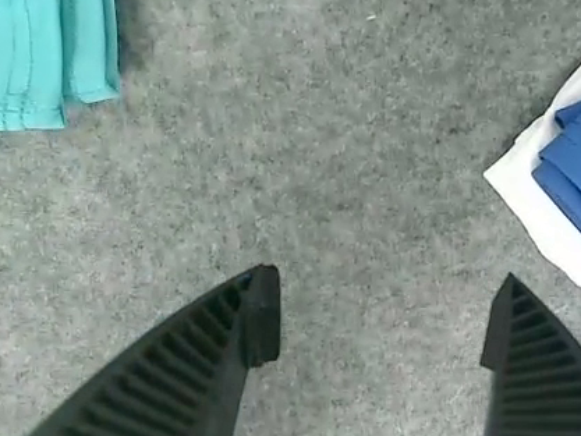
Tell me how far into the scene the white cloth at [518, 176] sits, measured from the camera. Answer in cm. -> ~23.9 centimetres
Estimate, in the real 3D scene, the distance from the point at [538, 425] to the white cloth at [518, 176]. Answer in cm. -> ~16.6 centimetres
Need depth of the point at [133, 181] from the camera. Answer in cm. -> ~25.5 centimetres
Could you estimate how far the point at [114, 42] is from the camera, in cm? -> ~22.5 centimetres
Range to the point at [360, 41], in cm? -> ~24.2 centimetres
